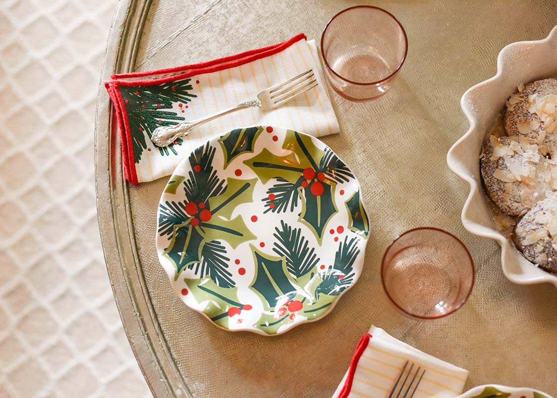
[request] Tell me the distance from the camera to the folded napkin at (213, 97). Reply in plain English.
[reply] The folded napkin at (213, 97) sits 81.9 centimeters from the camera.
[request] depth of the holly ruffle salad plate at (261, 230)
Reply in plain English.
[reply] Measured from the camera, the holly ruffle salad plate at (261, 230) is 79.6 centimeters away.
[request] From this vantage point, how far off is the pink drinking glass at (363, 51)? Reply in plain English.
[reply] The pink drinking glass at (363, 51) sits 82.0 centimeters from the camera.
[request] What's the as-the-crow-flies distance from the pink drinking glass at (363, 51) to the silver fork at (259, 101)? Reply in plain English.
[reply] The distance of the pink drinking glass at (363, 51) from the silver fork at (259, 101) is about 12.0 centimeters.
